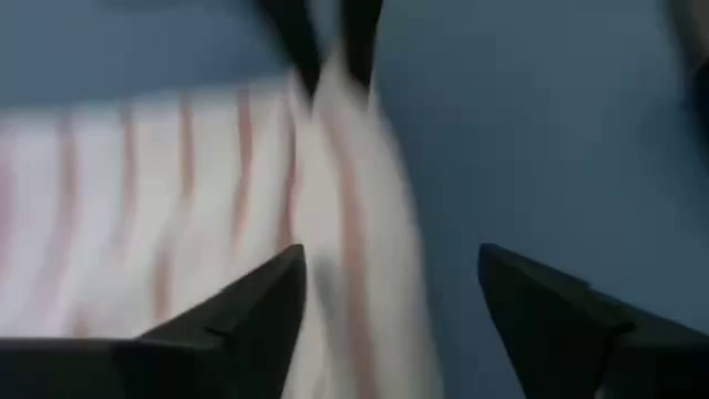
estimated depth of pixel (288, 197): 0.172 meters.
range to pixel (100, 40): 0.225 meters.
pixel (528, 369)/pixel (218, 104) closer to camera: Pixel (528, 369).
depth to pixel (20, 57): 0.224 meters.
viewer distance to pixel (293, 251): 0.100 meters.
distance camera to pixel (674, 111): 0.167 meters.
